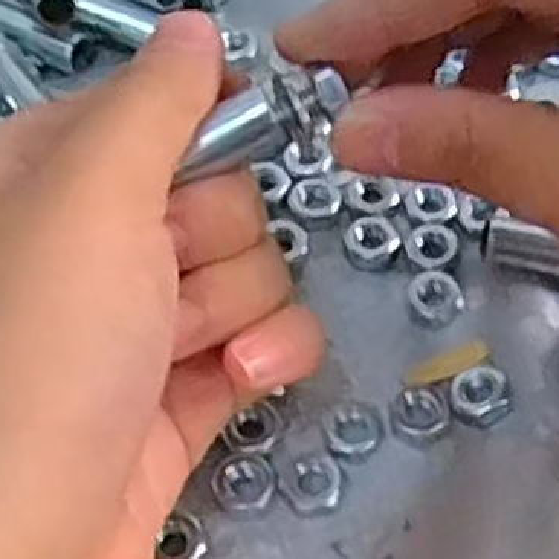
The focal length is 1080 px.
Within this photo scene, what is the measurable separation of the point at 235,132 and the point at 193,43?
0.76 inches

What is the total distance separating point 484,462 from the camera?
23.5 centimetres

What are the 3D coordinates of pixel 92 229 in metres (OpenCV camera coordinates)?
(-0.028, -0.007, 0.165)

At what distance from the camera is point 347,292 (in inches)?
10.55

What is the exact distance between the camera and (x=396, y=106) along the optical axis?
0.195 m

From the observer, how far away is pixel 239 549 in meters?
0.233

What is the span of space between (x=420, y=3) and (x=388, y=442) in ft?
0.336

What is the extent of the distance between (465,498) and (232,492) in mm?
51

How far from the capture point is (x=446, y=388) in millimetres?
244

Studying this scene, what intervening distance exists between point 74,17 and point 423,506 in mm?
171

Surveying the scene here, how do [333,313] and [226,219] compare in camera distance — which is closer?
[226,219]

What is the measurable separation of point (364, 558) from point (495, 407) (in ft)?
0.147

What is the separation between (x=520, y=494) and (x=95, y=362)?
0.363 ft

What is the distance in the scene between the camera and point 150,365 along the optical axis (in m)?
0.168

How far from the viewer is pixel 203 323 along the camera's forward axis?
19.5cm

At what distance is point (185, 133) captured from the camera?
0.627ft

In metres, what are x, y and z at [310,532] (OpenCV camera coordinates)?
(0.007, 0.055, 0.233)

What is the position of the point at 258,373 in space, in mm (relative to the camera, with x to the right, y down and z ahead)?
(-4, 17, 193)

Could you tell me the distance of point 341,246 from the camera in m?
0.273
